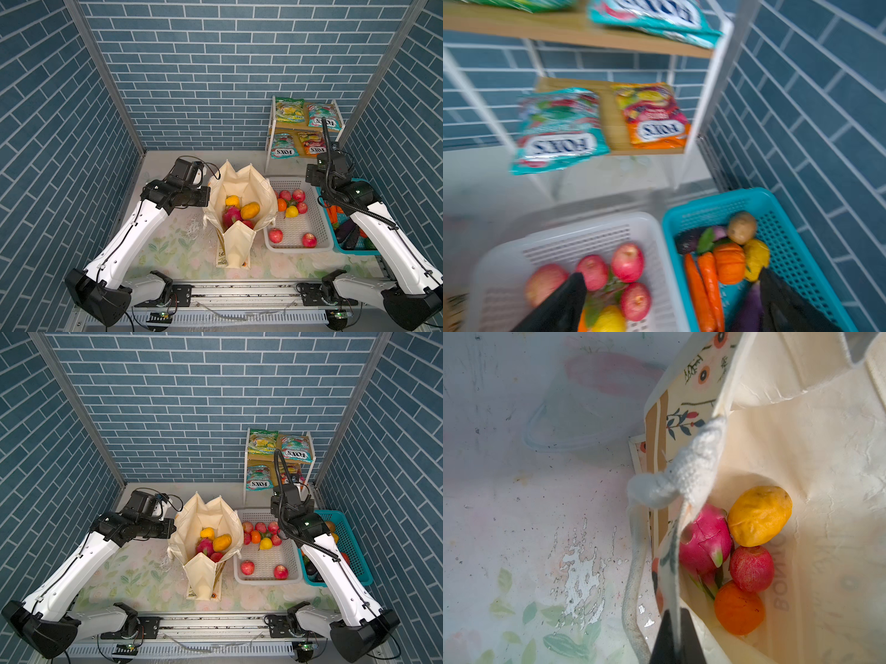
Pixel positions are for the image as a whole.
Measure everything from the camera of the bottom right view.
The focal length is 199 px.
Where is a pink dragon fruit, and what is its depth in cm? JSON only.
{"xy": [701, 542], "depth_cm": 23.5}
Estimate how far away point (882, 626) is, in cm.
19.9
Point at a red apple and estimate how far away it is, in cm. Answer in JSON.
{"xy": [751, 568], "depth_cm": 23.6}
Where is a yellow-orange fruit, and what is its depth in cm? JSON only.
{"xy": [759, 515], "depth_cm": 23.2}
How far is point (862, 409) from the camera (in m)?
0.19
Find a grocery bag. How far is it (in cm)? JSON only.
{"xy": [798, 446], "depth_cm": 23.3}
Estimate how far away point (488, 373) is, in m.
0.29
